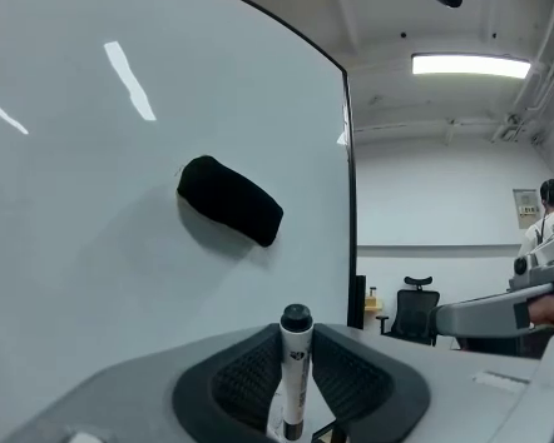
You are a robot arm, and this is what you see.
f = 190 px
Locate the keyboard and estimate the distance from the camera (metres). not in this picture
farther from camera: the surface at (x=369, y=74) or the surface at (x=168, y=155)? the surface at (x=369, y=74)
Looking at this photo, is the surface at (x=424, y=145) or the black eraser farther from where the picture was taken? the surface at (x=424, y=145)
